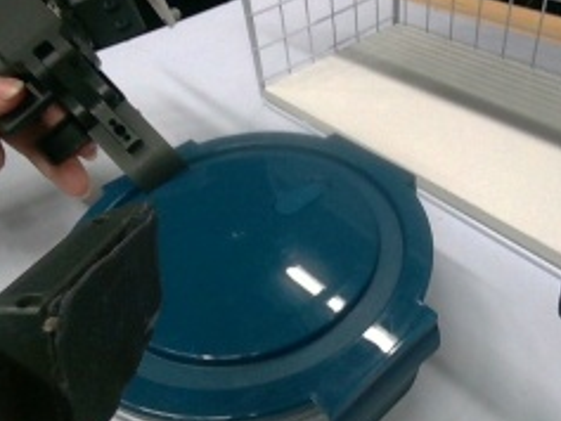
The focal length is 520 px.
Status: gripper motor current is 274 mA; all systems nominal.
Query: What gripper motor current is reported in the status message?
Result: 274 mA
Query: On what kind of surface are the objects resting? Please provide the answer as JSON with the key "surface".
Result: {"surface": "white tabletop"}
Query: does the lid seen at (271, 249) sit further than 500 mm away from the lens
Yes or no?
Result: no
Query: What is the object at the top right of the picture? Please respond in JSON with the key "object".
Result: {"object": "wire-sided basket or rack with a pale base"}
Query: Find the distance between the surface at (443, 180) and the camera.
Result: around 294 mm
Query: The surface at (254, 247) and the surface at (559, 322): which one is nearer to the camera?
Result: the surface at (254, 247)
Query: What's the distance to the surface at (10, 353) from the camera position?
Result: around 67 mm
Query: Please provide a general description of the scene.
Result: A round container with a glossy blue lid sits on a white surface, with dark gripper jaws reaching in from the left. Part of a person's hand is visible near the upper jaw. A wire-sided basket or rack with a pale base stands behind the container on the right.
